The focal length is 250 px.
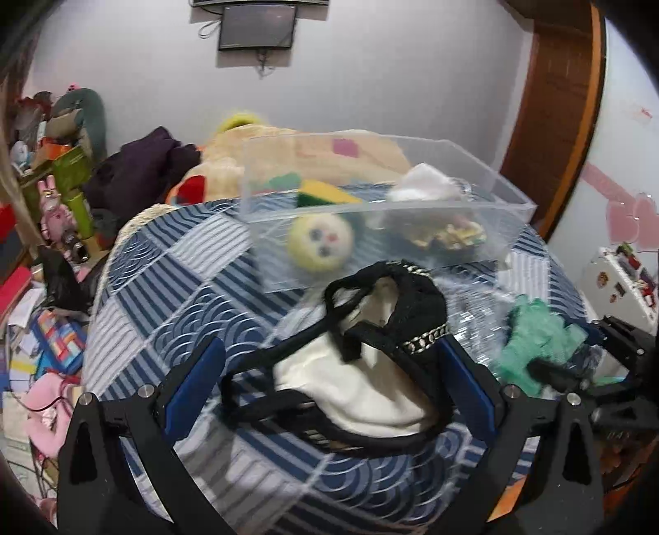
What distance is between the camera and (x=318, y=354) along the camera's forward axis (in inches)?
5.06

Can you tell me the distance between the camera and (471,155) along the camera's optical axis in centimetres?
24.9

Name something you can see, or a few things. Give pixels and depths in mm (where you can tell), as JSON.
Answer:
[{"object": "wall screen", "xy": [258, 27]}, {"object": "clear plastic bin", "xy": [511, 222]}, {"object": "green knit glove", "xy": [535, 341], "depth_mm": 132}, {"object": "blue-and-white patterned cloth", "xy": [173, 296], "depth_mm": 177}]

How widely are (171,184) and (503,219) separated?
2.190 feet

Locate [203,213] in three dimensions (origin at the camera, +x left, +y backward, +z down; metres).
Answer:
(0.146, -0.263, -0.061)

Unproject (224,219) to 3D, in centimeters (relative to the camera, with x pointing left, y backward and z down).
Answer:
(11.3, -25.3, -5.0)

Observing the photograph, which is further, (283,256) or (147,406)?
(283,256)

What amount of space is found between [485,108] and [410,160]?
1.99 m

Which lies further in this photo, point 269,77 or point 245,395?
point 269,77

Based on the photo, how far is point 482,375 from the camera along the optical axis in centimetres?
7.3

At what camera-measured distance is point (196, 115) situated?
1.10 meters

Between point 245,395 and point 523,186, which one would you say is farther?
point 523,186

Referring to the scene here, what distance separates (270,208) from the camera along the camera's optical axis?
0.27 m

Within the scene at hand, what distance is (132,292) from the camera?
0.17 meters

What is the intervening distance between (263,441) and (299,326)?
0.08m

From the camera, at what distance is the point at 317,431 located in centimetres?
11.2

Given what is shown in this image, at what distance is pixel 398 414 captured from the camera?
0.331 ft

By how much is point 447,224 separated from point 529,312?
101mm
